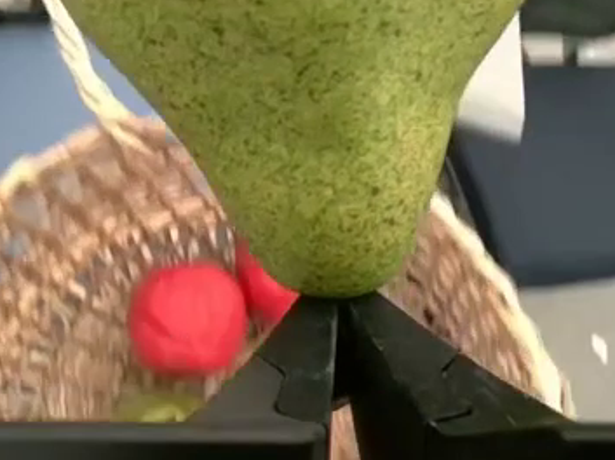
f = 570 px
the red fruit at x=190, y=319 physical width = 7.3 cm
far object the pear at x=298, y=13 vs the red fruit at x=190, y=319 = the red fruit
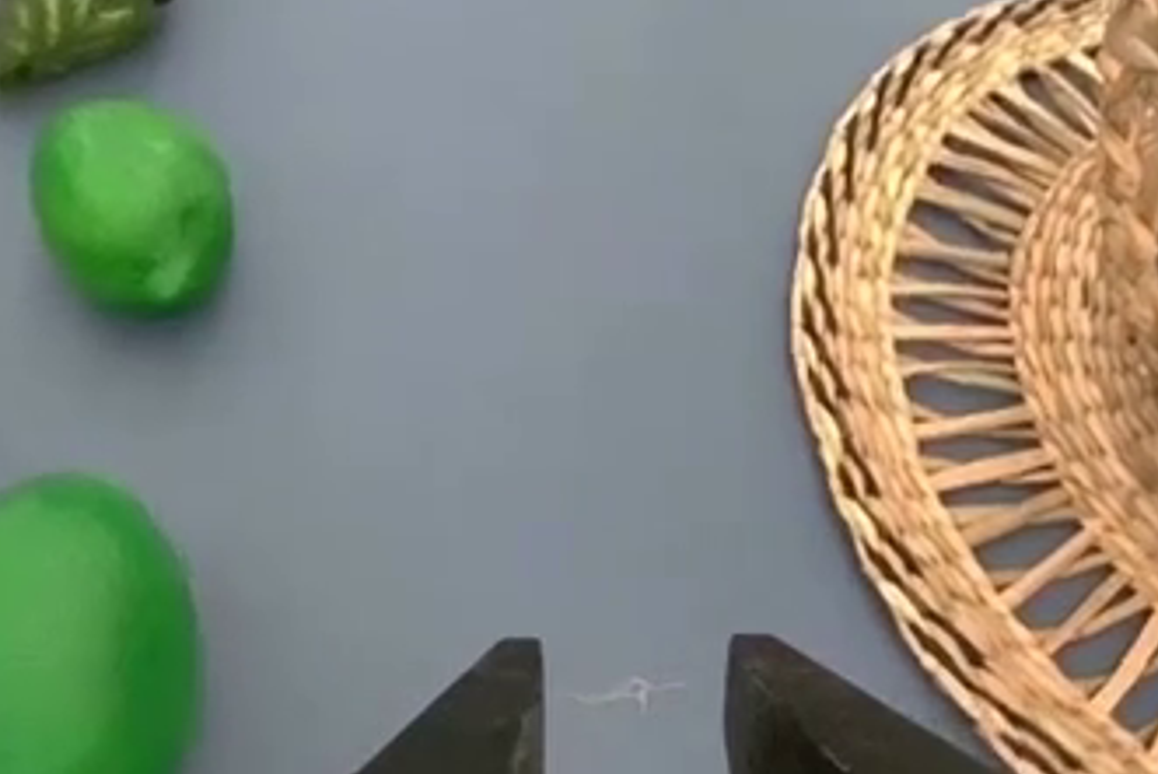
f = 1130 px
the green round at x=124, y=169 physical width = 5.0 cm
